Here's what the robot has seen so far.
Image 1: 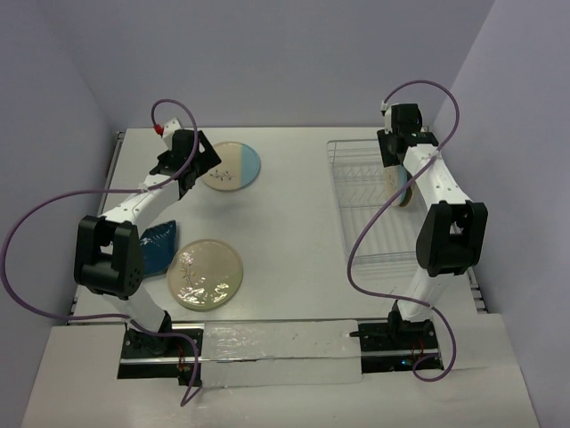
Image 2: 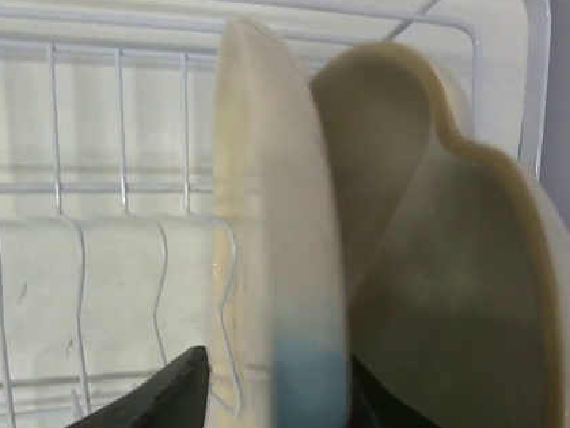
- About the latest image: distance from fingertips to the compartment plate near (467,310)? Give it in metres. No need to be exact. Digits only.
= 0.06
